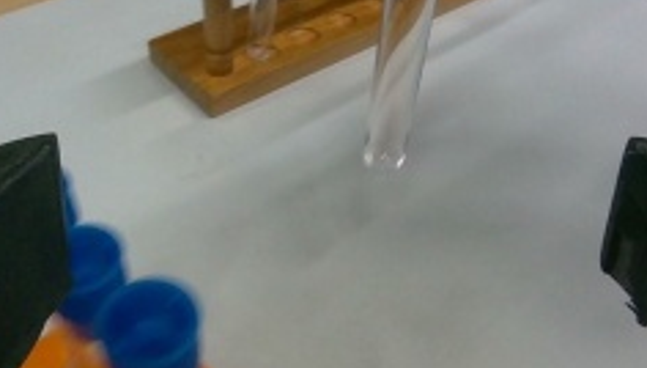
point column 174, row 361 z distance from camera: 3.5 inches
depth to point column 61, row 350: 6.4 inches
which nearer point column 297, row 237 vs point column 516, row 124: point column 297, row 237
point column 171, row 111 z distance from camera: 12.3 inches
